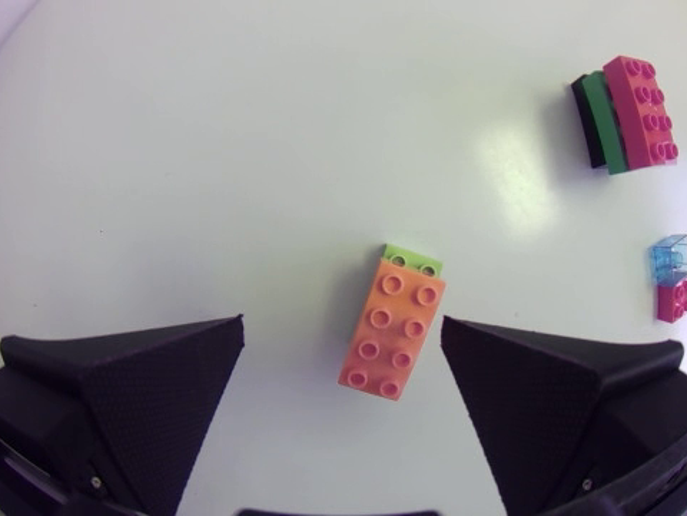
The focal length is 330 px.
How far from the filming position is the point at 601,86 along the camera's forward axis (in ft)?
0.411

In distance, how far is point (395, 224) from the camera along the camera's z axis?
0.595 feet

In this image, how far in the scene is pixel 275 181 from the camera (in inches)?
7.31

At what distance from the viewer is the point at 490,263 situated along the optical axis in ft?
0.584

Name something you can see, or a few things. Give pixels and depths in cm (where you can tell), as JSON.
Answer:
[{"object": "orange brick", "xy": [392, 327], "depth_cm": 14.4}, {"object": "lime green brick", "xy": [412, 258]}]

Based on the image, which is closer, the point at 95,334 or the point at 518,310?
the point at 518,310

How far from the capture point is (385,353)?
145mm

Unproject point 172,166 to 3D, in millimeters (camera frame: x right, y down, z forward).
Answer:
(-115, -60, 191)

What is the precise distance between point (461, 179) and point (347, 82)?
9.1 cm

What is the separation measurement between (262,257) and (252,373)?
76 millimetres

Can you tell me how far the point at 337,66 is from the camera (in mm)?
178

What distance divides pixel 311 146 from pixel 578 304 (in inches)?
7.88

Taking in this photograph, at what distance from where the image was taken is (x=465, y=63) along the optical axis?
17.0 cm

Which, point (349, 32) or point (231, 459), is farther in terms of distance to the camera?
point (231, 459)

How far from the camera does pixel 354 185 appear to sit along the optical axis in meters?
0.182

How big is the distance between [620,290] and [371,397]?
0.191 metres

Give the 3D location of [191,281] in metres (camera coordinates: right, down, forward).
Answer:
(-0.099, 0.016, 0.195)
